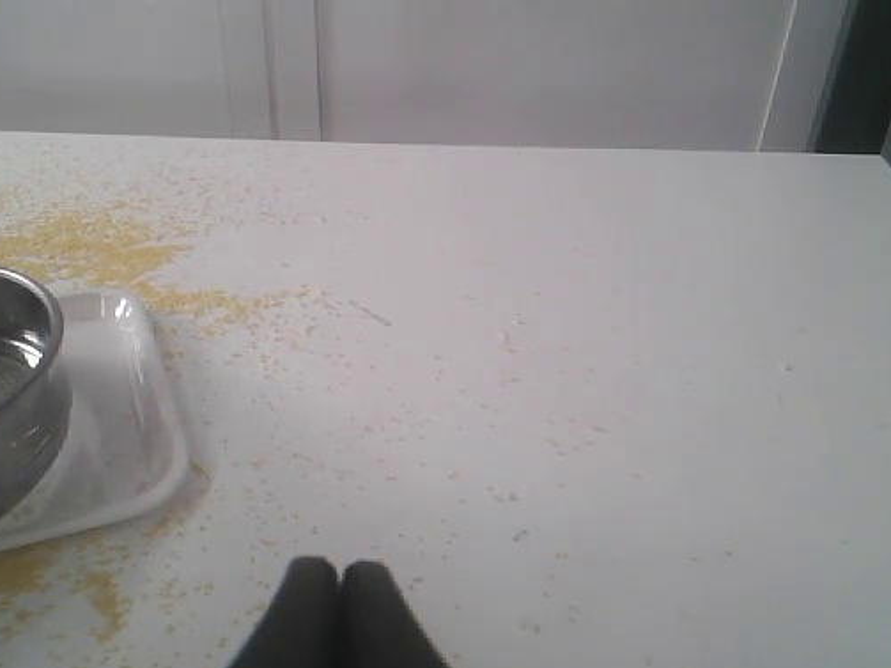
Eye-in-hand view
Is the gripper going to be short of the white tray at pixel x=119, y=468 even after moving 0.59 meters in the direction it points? No.
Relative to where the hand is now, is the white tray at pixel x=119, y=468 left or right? Left.
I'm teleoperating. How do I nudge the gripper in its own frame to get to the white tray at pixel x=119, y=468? Left by 0.095 meters / down by 0.097 meters / forward by 0.253 meters.
